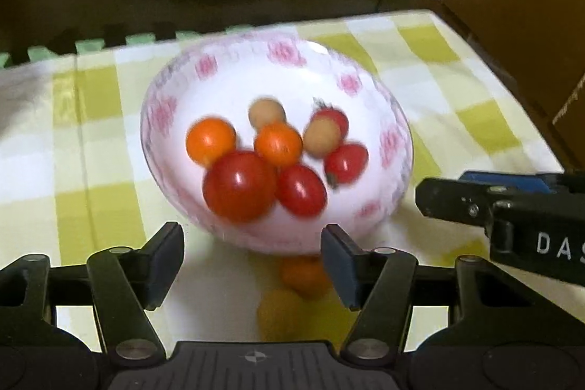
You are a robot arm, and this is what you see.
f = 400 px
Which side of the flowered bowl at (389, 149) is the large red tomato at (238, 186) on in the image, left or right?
left
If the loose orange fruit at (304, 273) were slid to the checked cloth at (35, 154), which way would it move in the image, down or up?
up
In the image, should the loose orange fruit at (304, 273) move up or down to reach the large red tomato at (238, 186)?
up
